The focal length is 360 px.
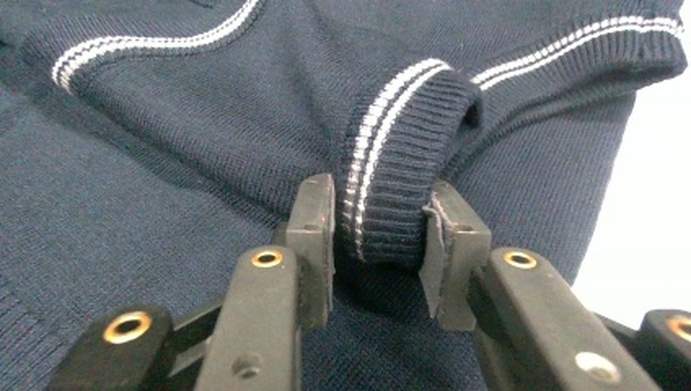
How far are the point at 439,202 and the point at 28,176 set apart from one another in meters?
0.176

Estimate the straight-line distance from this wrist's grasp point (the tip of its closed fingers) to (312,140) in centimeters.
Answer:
3.5

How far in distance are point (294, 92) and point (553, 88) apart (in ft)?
0.325

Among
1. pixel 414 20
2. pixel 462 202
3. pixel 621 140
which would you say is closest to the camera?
pixel 462 202

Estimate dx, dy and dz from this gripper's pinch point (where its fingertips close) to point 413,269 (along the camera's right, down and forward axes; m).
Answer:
(0.010, 0.014, -0.016)

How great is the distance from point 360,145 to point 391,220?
0.021 meters

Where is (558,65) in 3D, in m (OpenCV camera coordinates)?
(0.080, -0.048, 0.131)

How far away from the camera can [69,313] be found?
0.107 metres

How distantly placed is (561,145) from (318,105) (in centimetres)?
9.0

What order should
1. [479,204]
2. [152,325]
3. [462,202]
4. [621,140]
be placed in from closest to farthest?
[152,325]
[462,202]
[479,204]
[621,140]

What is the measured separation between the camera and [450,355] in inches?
3.72

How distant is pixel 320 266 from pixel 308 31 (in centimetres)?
12.9

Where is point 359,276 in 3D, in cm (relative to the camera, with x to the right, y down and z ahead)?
(0.4, 2.4, 10.5)

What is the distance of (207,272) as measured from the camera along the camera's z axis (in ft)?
0.372

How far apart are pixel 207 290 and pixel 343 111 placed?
71 millimetres

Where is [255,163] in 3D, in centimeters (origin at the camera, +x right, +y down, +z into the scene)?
(-3.1, -1.1, 12.2)

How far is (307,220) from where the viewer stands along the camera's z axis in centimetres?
7.8

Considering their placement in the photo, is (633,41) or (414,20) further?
(414,20)

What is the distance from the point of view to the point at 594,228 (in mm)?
110

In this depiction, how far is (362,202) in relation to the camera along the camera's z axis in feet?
0.297

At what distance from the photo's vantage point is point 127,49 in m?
0.148

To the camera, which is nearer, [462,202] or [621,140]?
[462,202]

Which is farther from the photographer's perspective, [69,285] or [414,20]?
[414,20]

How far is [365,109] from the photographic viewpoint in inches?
3.78

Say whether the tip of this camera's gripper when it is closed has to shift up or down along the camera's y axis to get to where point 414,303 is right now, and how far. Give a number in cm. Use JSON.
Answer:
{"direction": "down", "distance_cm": 2.4}

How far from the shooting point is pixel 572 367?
0.047 metres

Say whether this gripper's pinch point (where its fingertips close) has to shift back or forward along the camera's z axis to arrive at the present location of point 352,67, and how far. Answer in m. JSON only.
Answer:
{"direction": "forward", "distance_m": 0.024}
